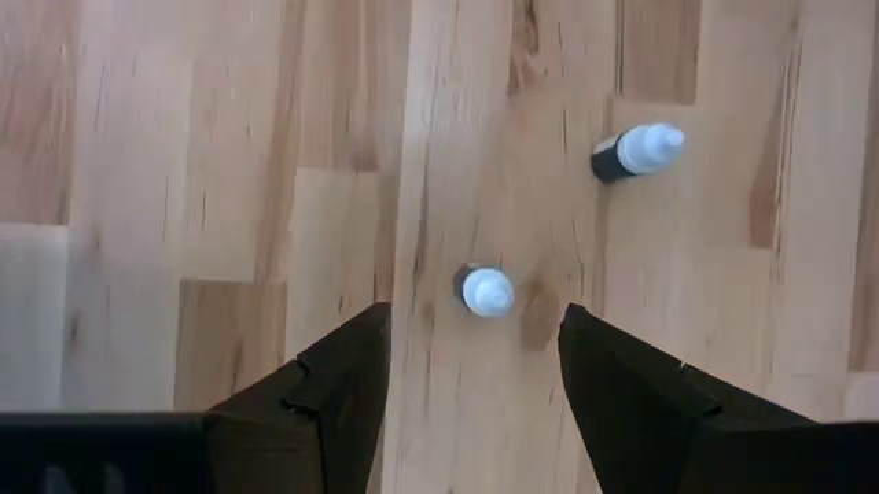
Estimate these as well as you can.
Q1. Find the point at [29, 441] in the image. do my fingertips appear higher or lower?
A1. Higher.

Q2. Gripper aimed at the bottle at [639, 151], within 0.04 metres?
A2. No.

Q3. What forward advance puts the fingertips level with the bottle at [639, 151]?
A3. Approximately 0.072 metres.

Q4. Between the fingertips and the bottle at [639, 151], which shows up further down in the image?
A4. The fingertips.

